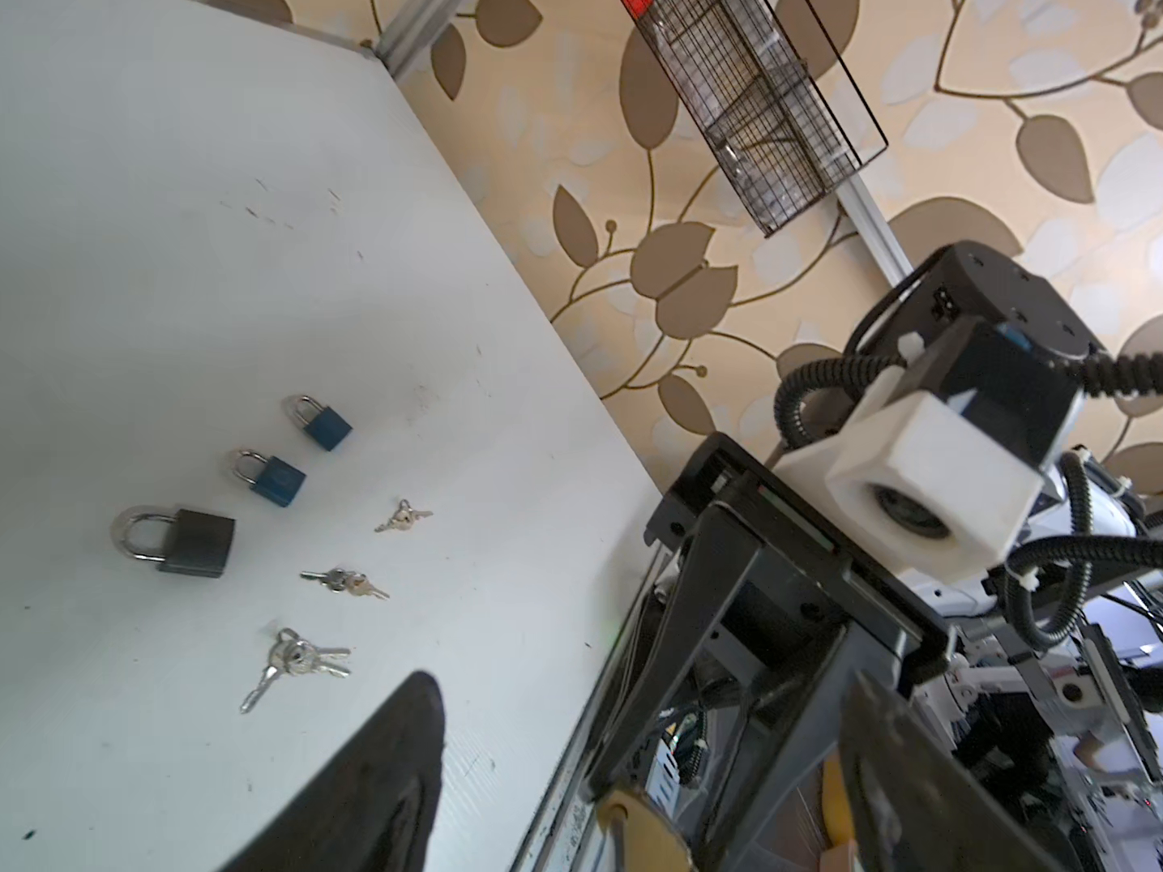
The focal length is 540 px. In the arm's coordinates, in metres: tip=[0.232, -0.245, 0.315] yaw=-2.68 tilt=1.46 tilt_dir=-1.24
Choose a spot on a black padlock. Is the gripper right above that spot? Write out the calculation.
Black padlock: at (194, 540)
Where the gripper would land: below the picture
Gap right in the picture ≈ -0.053 m
Gap up in the picture ≈ 0.155 m
Picture right, in the arm's axes = (cos(yaw), sin(yaw)) = (cos(-2.68), sin(-2.68)) = (-0.895, -0.445)
Picture up, in the arm's axes = (-sin(yaw), cos(yaw)) = (0.445, -0.895)
Move = gap right × picture right + gap up × picture up = -0.053 × (-0.895, -0.445) + 0.155 × (0.445, -0.895) = (0.116, -0.115) m
New position = tip + move = (0.232, -0.245) + (0.116, -0.115) = (0.348, -0.360) m
Distance to move = √(0.116² + (-0.115)²) = 0.163 m
Lined up (within 0.02 m)? 0.163 ≥ 0.02, so no
